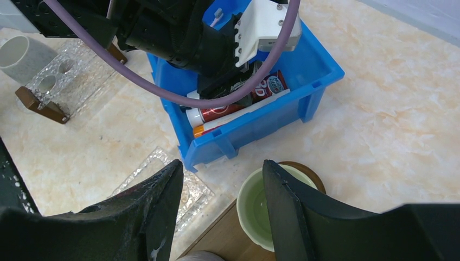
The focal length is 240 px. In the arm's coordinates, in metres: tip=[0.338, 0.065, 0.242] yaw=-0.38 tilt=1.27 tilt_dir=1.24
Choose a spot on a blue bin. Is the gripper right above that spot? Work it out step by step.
Blue bin: at (310, 69)
Going straight down, the gripper lands at: (243, 191)
Gap right in the picture ≈ 0.096 m
Gap up in the picture ≈ 0.172 m
Picture right, in the arm's axes = (cos(yaw), sin(yaw)) = (cos(-0.38), sin(-0.38)) = (0.929, -0.371)
Picture up, in the arm's axes = (-sin(yaw), cos(yaw)) = (0.371, 0.929)
Move = gap right * picture right + gap up * picture up = 0.096 * (0.929, -0.371) + 0.172 * (0.371, 0.929) = (0.153, 0.124) m
Goal = tip + move = (0.338, 0.065) + (0.153, 0.124) = (0.491, 0.189) m
Length of the move = sqrt(0.153^2 + 0.124^2) = 0.197 m
Lined up (within 0.02 m)? 0.197 >= 0.02, so no
